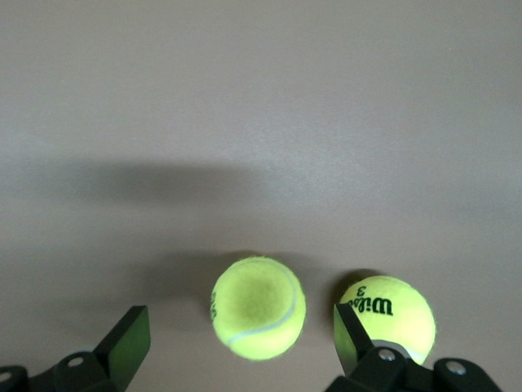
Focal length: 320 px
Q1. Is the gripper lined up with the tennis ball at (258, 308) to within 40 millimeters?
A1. Yes.

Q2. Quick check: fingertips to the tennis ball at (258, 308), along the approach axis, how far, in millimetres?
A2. Approx. 34 millimeters.

